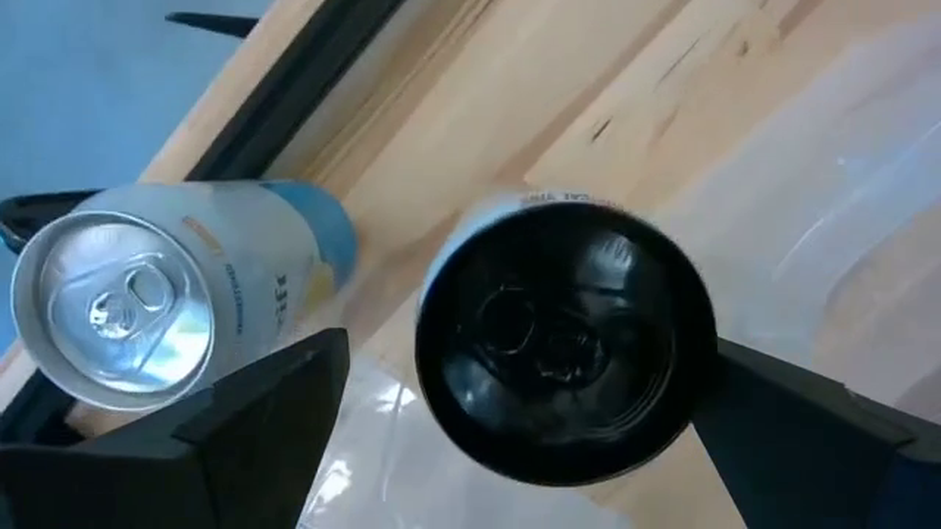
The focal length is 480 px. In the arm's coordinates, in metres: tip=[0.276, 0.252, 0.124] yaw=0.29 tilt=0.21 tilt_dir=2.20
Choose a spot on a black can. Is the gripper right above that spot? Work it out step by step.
Black can: pixel (563, 341)
Going straight down, the gripper lands at: (517, 351)
Offset right in the image ~ 0.008 m
Offset up in the image ~ 0.007 m
Image right, in the arm's axes = (cos(yaw), sin(yaw)) = (cos(0.29), sin(0.29)) = (0.958, 0.286)
Image up, in the arm's axes = (-sin(yaw), cos(yaw)) = (-0.286, 0.958)
Move = offset right * image right + offset up * image up = 0.008 * (0.958, 0.286) + 0.007 * (-0.286, 0.958) = (0.006, 0.009) m
Goal = tip + move = (0.276, 0.252) + (0.006, 0.009) = (0.282, 0.261) m
Length of the move = sqrt(0.006**2 + 0.009**2) = 0.011 m
Lined up (within 0.02 m)? 0.011 < 0.02, so yes
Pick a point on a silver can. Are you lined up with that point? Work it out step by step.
Silver can: pixel (133, 300)
Going straight down, the gripper lands at: (517, 351)
Offset right in the image ~ -0.098 m
Offset up in the image ~ 0.010 m
Image right, in the arm's axes = (cos(yaw), sin(yaw)) = (cos(0.29), sin(0.29)) = (0.958, 0.286)
Image up, in the arm's axes = (-sin(yaw), cos(yaw)) = (-0.286, 0.958)
Move = offset right * image right + offset up * image up = -0.098 * (0.958, 0.286) + 0.010 * (-0.286, 0.958) = (-0.097, -0.018) m
Goal = tip + move = (0.276, 0.252) + (-0.097, -0.018) = (0.179, 0.234) m
Length of the move = sqrt((-0.097)**2 + (-0.018)**2) = 0.099 m
Lined up (within 0.02 m)? 0.099 >= 0.02, so no
